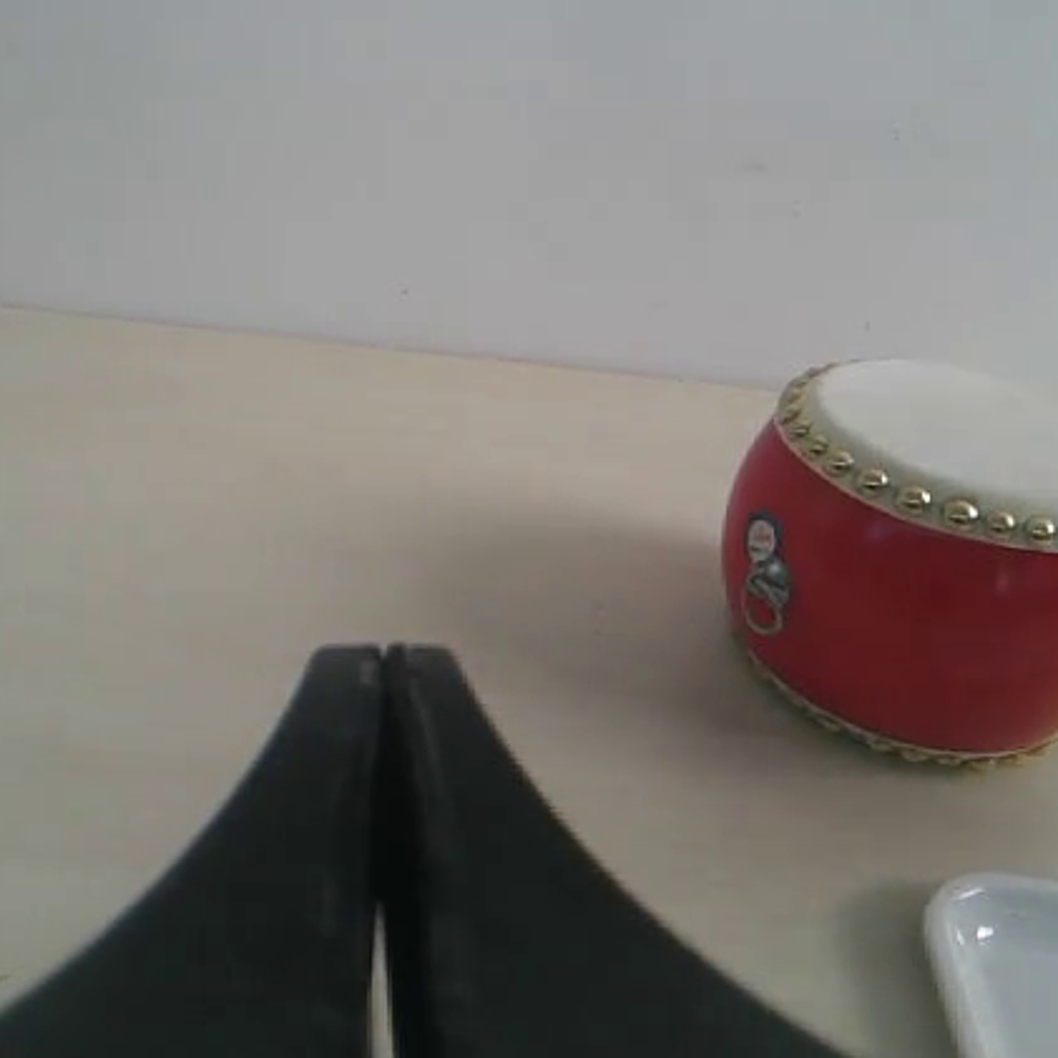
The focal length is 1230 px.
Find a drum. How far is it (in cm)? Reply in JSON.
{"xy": [943, 536], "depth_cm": 38.9}
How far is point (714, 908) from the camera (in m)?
0.37
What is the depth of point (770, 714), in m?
0.45
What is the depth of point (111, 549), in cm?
51.0
